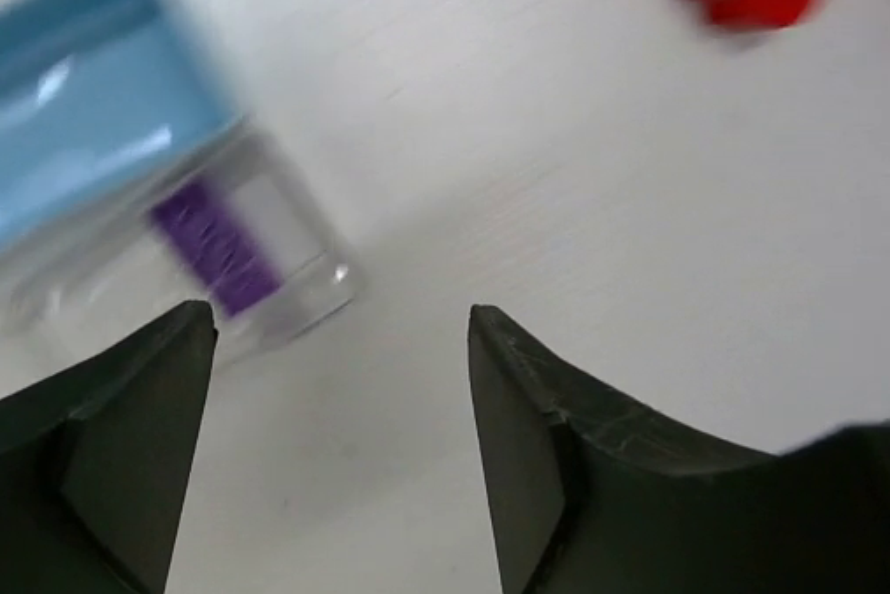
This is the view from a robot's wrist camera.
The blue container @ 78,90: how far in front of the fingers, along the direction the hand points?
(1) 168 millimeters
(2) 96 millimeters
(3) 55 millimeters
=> (1) 168 millimeters
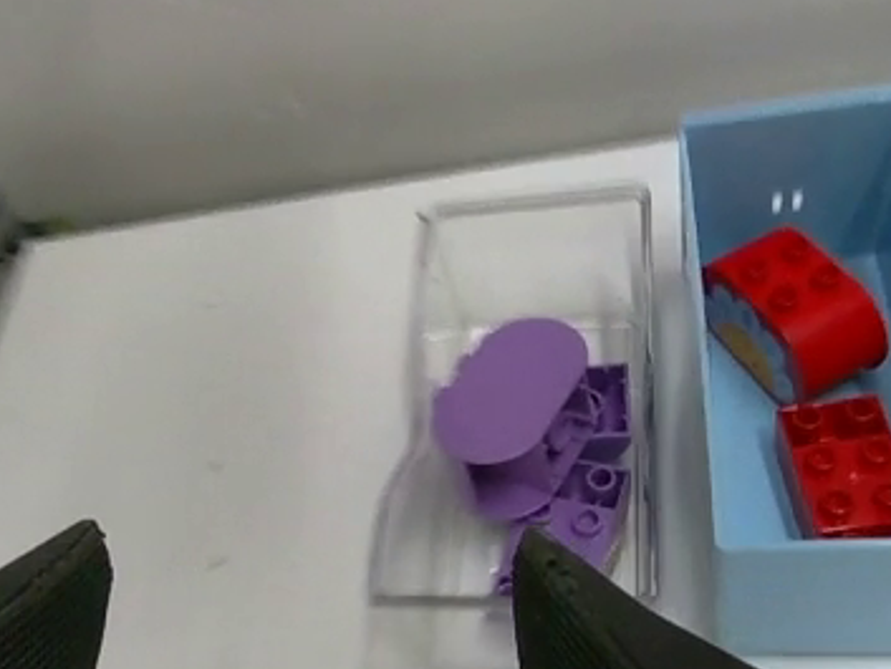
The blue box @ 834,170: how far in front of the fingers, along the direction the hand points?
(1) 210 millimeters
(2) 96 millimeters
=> (1) 210 millimeters
